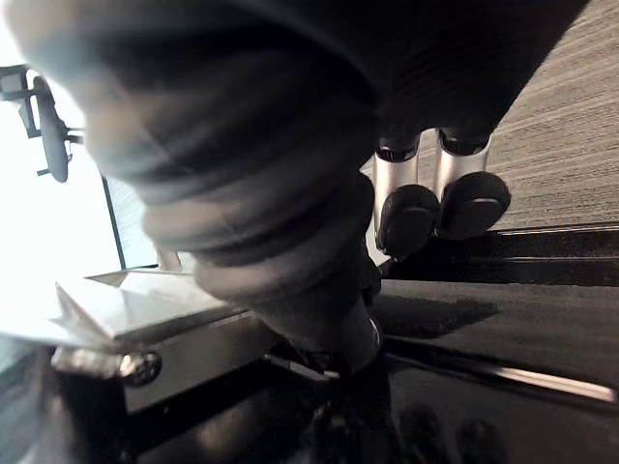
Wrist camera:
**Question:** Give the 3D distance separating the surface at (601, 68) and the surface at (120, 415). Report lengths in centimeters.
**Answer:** Roughly 61.6 centimeters.

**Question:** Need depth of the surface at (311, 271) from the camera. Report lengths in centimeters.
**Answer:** The surface at (311, 271) sits about 6.9 centimeters away.

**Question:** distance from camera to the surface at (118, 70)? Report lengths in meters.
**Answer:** 0.046 meters.

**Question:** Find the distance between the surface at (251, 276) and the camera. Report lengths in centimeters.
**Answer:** Depth: 6.8 centimeters.

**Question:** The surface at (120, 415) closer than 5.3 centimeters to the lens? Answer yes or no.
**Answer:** No

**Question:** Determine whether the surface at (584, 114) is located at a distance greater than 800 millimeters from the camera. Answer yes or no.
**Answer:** No

